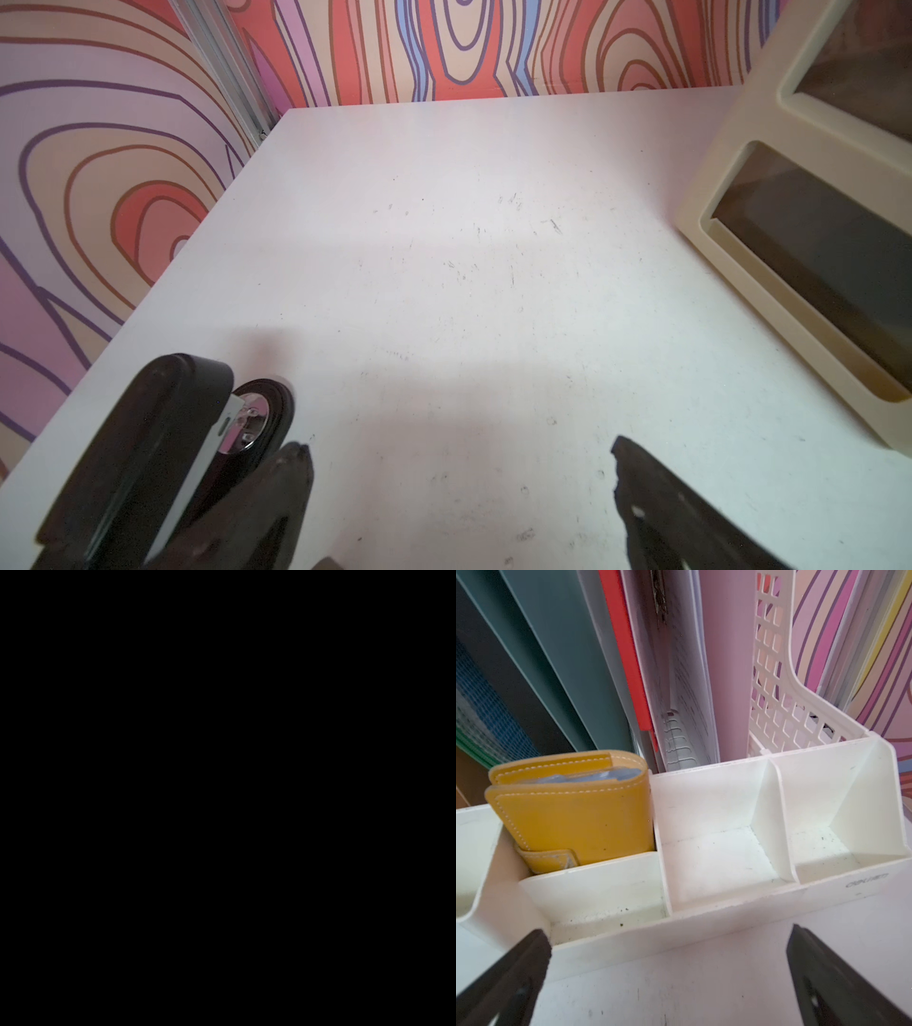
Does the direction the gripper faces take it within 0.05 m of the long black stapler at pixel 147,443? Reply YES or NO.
NO
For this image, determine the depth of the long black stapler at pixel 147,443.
0.122 m
